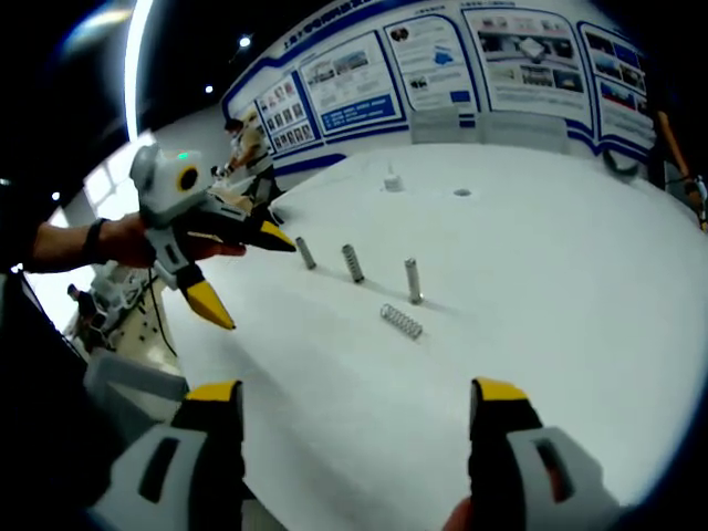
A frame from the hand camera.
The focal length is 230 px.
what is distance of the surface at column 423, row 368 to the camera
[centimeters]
19.9 centimeters
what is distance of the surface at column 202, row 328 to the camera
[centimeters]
34.4 centimeters
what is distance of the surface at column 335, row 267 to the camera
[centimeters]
36.4 centimeters
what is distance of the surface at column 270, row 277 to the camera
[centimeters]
40.1 centimeters
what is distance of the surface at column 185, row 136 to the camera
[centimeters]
279.6 centimeters
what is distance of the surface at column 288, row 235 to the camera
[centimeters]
52.6 centimeters
